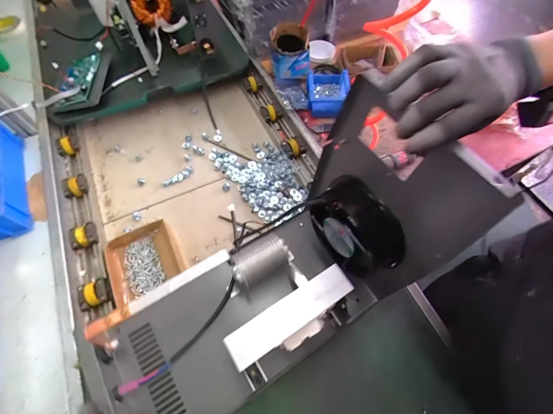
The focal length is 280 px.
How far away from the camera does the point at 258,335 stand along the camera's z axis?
0.38 metres

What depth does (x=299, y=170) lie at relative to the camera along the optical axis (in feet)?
2.46

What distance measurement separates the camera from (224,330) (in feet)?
1.69

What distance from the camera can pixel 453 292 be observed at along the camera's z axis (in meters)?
0.54

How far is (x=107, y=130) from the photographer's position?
86.6cm

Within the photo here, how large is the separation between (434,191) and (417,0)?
1125 millimetres

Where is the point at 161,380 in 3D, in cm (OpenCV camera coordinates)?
(-18.9, 28.6, 45.9)

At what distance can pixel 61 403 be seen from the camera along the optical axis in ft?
1.55

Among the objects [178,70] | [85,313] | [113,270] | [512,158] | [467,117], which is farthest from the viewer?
[178,70]

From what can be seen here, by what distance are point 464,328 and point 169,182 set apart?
74.8cm

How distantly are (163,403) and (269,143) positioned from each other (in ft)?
2.14

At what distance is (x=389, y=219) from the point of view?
40.1cm

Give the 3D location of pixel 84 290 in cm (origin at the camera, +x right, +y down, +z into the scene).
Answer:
(-39.7, 17.3, 57.6)

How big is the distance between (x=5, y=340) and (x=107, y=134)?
582 mm

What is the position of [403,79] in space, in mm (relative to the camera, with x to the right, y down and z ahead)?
(122, -123, 267)

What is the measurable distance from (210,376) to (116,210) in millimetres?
491

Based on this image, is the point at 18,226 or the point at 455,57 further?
the point at 18,226

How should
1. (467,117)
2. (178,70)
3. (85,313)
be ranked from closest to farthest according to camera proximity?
(467,117) → (85,313) → (178,70)

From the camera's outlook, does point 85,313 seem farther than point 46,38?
No

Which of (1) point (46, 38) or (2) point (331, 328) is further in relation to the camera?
(1) point (46, 38)

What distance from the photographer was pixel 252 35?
859mm

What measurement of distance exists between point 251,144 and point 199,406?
25.11 inches

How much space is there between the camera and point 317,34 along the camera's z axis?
994 millimetres
